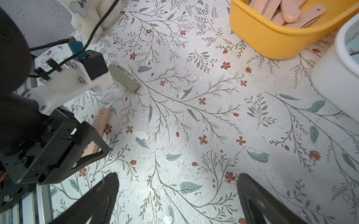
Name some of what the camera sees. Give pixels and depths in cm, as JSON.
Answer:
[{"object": "olive fruit knife", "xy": [124, 78], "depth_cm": 26.7}]

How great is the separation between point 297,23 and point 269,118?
172 millimetres

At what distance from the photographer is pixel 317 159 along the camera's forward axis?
162 millimetres

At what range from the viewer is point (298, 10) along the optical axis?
216mm

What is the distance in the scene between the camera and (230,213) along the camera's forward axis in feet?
0.531

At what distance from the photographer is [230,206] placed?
164 mm

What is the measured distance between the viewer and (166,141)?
0.695 feet

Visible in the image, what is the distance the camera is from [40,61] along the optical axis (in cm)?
37.1

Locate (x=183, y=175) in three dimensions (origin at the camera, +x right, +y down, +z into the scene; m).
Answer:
(0.008, 0.092, 0.189)

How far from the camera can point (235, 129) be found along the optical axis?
0.644ft

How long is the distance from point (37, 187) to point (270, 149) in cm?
39.7

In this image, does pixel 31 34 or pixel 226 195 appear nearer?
pixel 226 195

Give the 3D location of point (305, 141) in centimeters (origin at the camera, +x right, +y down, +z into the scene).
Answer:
(17.5, 4.0, 17.2)

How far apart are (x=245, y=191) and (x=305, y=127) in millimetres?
163

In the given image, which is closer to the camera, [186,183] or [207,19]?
[186,183]

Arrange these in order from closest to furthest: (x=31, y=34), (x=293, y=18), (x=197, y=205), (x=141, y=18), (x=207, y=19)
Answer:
1. (x=197, y=205)
2. (x=293, y=18)
3. (x=207, y=19)
4. (x=141, y=18)
5. (x=31, y=34)

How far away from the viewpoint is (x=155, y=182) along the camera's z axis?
0.194m

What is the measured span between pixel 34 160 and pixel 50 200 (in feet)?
0.526
